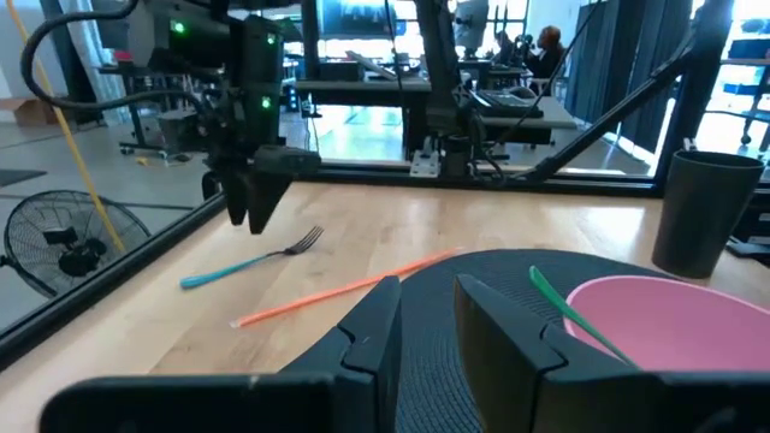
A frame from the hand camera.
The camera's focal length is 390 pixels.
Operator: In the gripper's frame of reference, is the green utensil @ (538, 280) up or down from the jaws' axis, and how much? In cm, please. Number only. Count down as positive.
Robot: 6.7
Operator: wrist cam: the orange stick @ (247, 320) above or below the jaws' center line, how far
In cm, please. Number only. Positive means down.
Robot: 15.5
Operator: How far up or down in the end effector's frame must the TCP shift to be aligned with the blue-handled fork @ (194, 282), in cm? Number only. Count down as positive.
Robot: 14.7
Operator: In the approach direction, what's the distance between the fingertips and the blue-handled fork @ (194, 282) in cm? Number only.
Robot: 26.8
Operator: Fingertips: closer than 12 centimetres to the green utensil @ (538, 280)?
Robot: no
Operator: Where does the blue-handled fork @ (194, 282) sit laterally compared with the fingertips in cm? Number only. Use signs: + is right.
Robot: -21.8
